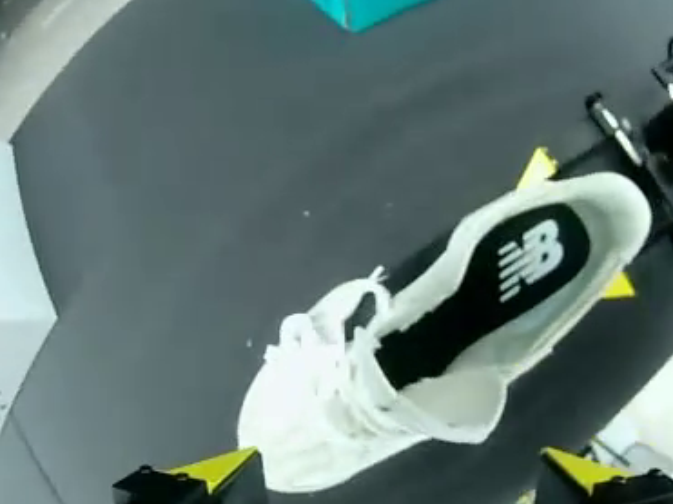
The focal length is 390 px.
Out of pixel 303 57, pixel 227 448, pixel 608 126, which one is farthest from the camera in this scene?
pixel 303 57

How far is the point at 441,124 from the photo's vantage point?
0.28 m

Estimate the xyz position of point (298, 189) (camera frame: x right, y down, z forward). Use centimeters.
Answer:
(-3.0, -4.9, 29.5)

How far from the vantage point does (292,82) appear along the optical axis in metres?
0.31

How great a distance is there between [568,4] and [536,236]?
0.924ft

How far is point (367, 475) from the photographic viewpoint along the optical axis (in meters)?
0.26

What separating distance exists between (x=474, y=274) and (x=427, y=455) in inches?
5.63

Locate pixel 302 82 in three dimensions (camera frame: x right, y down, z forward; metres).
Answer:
(-0.034, -0.147, 0.309)

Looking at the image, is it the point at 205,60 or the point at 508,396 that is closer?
the point at 508,396

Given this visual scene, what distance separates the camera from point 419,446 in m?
0.26

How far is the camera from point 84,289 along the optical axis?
322 mm

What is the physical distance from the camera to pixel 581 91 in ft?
0.89

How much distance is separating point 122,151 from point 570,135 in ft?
1.29

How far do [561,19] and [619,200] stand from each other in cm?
25.4

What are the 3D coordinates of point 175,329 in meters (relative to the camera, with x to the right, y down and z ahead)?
(-0.138, 0.059, 0.298)

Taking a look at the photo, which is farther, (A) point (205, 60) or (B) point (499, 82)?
(A) point (205, 60)

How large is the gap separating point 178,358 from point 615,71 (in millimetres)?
475

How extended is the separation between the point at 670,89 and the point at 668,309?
0.19 m

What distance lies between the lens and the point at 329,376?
194 millimetres

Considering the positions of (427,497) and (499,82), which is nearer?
(427,497)

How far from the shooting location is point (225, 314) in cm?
29.2

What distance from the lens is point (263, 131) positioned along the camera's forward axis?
0.31 metres

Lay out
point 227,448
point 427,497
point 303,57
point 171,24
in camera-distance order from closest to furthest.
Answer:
point 427,497 < point 227,448 < point 303,57 < point 171,24
